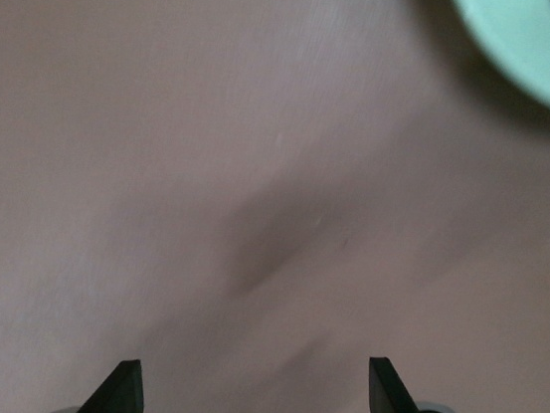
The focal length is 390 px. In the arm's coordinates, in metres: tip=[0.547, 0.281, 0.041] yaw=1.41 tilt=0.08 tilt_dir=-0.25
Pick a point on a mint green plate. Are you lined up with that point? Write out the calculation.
Mint green plate: pixel (542, 44)
Going straight down, the gripper lands at: (260, 319)
Gap right in the image ≈ 0.135 m
Gap up in the image ≈ 0.137 m
Image right, in the arm's axes = (cos(yaw), sin(yaw)) = (cos(1.41), sin(1.41)) = (0.160, 0.987)
Image up, in the arm's axes = (-sin(yaw), cos(yaw)) = (-0.987, 0.160)
Move = gap right × image right + gap up × image up = 0.135 × (0.160, 0.987) + 0.137 × (-0.987, 0.160) = (-0.114, 0.155) m
Target = tip + move = (0.547, 0.281) + (-0.114, 0.155) = (0.433, 0.436) m
Length of the move = √((-0.114)² + 0.155²) = 0.192 m
Lined up (within 0.02 m)? 0.192 ≥ 0.02, so no
